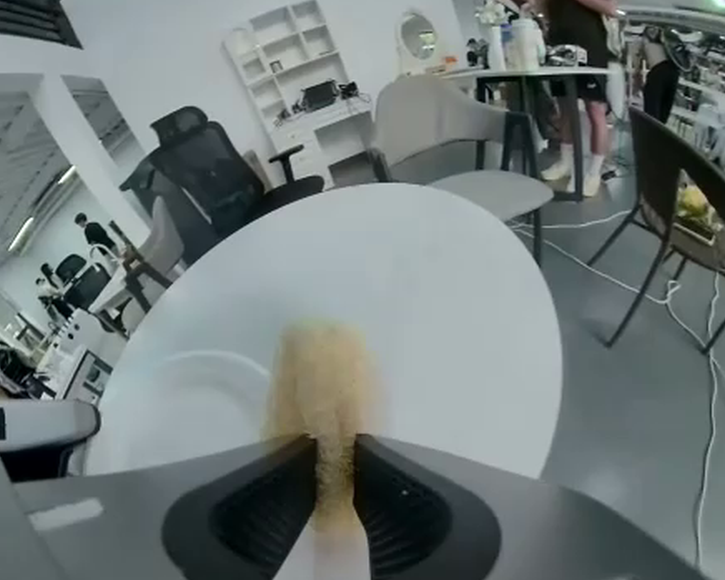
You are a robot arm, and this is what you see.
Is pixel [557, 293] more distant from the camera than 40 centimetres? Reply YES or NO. YES
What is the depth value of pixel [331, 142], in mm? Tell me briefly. From where the picture was taken, pixel [331, 142] is about 2305 millimetres away.
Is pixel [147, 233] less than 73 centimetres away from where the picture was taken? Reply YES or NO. NO
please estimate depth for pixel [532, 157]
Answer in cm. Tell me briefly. Seen from the camera, pixel [532, 157] lies at a depth of 62.4 centimetres.
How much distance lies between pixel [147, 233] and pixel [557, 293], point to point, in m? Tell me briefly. Taking depth into account, pixel [147, 233] and pixel [557, 293] are 2.782 metres apart.
